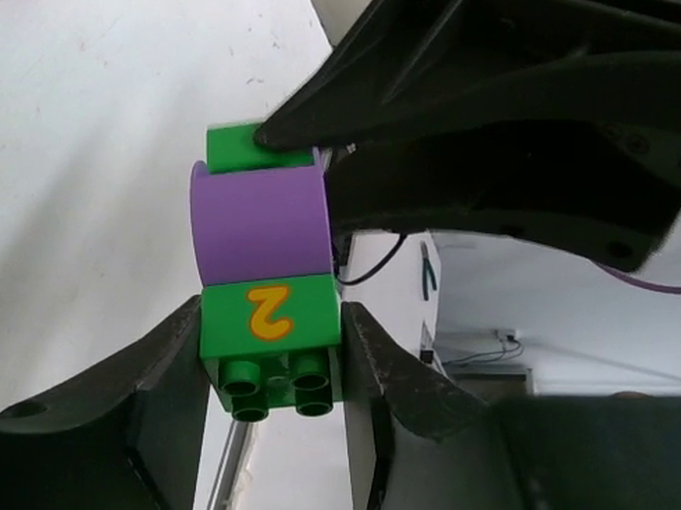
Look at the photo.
Question: I want to know how far the surface at (122, 335) is from the camera.
Answer: The depth is 14.9 in.

Question: Answer this for the image: the surface at (613, 309) closer to the camera than the surface at (253, 409)? Reply YES or NO.
Answer: NO

Question: How far does the surface at (143, 303) lie from the point of view of this shot?
Answer: 15.7 in or so.

Question: I'd like the distance from the camera to the surface at (327, 13).
Answer: Depth: 33.7 in.

Question: Work out which of the surface at (142, 364) and the surface at (596, 21) is closer to the camera.
Answer: The surface at (142, 364) is nearer.

